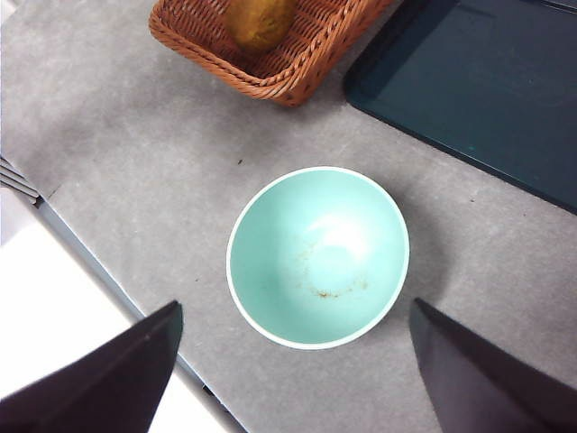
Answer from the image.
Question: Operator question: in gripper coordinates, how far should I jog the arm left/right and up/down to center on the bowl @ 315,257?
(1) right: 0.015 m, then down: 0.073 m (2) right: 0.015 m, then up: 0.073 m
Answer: 1

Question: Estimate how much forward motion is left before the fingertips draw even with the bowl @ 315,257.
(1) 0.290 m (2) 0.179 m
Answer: 2

